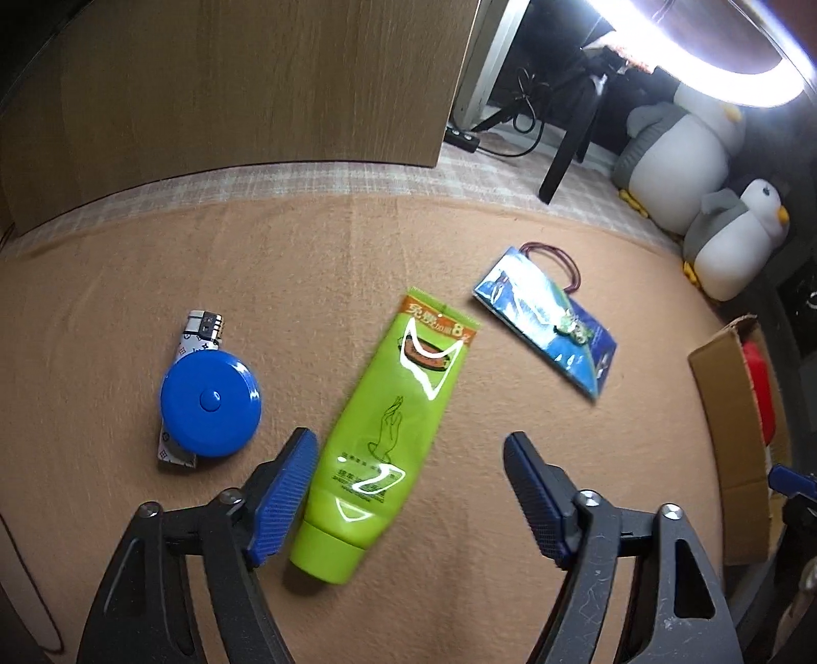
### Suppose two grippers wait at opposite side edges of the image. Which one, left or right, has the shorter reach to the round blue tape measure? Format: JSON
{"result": "left"}

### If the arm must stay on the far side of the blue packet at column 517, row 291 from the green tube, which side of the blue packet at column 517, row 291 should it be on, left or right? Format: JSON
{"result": "right"}

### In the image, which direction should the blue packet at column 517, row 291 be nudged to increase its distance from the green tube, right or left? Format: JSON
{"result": "right"}

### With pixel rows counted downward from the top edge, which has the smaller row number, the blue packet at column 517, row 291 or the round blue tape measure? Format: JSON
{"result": "the blue packet"}

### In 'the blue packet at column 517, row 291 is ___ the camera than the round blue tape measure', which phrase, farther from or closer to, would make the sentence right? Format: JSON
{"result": "farther from"}

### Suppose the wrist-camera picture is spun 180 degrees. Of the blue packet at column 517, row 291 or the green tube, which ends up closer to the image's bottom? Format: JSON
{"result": "the blue packet"}

